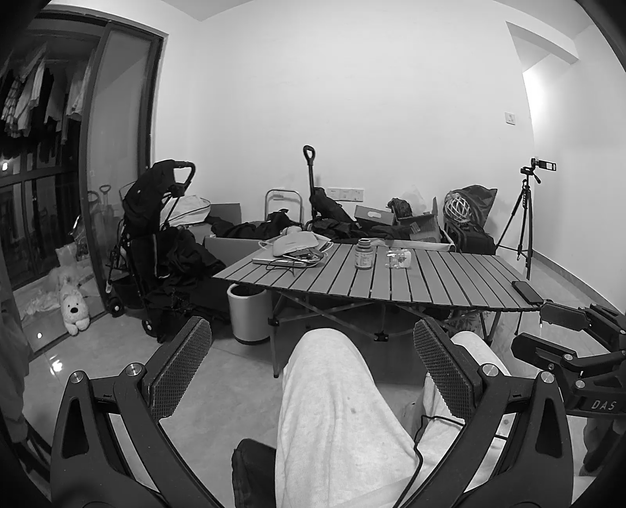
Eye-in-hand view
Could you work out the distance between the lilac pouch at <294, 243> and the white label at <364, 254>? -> 11.5 inches
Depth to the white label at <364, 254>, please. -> 31.7 inches
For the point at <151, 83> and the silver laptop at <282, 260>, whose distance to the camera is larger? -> The point at <151, 83>
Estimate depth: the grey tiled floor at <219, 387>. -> 32.9 inches
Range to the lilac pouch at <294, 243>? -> 37.4 inches
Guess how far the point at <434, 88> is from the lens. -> 48.7 inches
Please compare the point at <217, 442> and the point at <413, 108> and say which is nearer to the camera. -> The point at <217, 442>
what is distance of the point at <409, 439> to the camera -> 8.9 inches
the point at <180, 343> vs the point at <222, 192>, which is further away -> The point at <222, 192>
